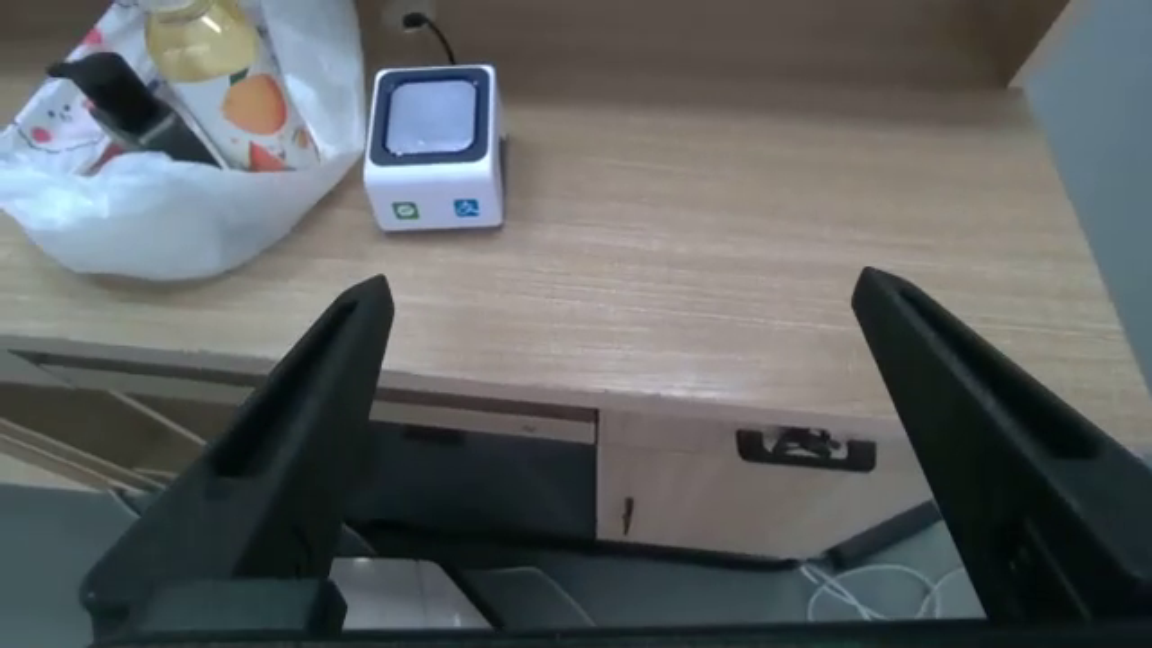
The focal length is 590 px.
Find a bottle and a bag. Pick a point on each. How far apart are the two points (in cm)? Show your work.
Bottle: at (209, 51), depth: about 35.4 cm
Bag: at (157, 218), depth: about 38.3 cm
Offset in the image plane: about 10.9 cm
Depth offset = 38.3 - 35.4 = 2.9 cm
Straight-line distance = sqrt(offset in the image plane^2 + depth offset^2) = sqrt(10.9^2 + 2.9^2) = 11.3 cm
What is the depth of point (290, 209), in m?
0.445
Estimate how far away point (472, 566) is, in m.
1.001
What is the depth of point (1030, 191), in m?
0.478
